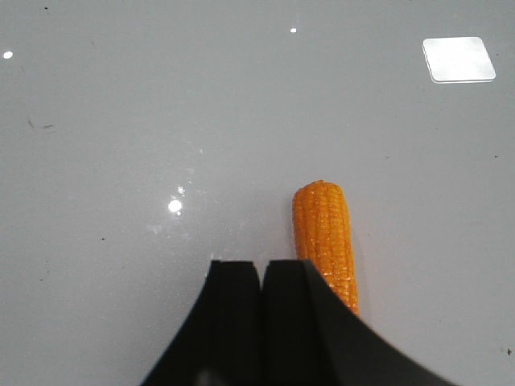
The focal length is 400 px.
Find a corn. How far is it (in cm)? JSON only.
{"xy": [320, 213], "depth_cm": 30.0}
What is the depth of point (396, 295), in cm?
31.1
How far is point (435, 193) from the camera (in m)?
0.36
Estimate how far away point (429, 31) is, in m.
0.47
